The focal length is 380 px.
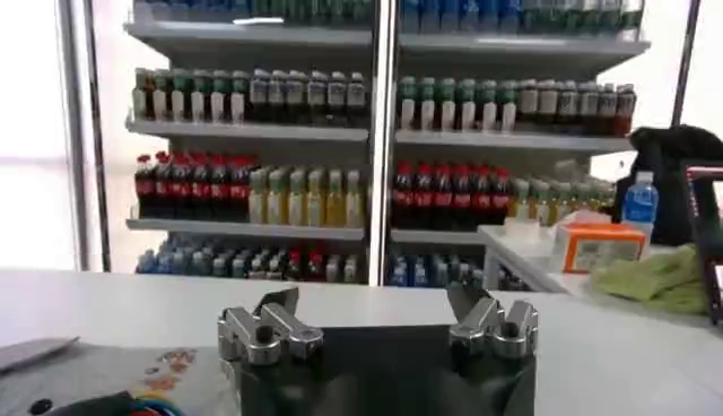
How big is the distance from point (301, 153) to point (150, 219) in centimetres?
65.7

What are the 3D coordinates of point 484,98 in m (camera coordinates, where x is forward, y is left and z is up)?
(1.357, -0.430, 0.422)

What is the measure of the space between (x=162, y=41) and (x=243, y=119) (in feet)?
1.389

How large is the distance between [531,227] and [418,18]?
853 millimetres

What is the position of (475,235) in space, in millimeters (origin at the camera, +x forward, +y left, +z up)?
(1363, -397, -74)

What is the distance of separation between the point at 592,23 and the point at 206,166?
151.4 cm

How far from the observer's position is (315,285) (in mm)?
633

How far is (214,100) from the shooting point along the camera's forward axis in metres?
1.360

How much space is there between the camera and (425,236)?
1.352 meters

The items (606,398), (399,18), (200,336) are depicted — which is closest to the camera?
(606,398)

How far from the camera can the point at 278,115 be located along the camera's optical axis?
4.552 ft

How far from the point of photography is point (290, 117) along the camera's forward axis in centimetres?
139.0

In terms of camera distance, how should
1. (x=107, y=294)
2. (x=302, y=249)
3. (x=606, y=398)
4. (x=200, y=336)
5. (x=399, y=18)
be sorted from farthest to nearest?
(x=302, y=249), (x=399, y=18), (x=107, y=294), (x=200, y=336), (x=606, y=398)

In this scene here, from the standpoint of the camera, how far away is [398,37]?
120.3 centimetres

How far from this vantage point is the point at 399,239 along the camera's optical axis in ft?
4.421

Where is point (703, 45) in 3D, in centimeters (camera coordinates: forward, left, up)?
(181.7, -165.0, 82.7)

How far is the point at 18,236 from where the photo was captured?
6.905 ft

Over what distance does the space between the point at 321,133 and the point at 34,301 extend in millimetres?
955

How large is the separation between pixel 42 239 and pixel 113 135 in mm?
755

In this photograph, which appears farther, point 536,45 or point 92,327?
point 536,45

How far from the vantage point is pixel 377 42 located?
118.7 centimetres

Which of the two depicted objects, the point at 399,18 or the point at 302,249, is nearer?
the point at 399,18
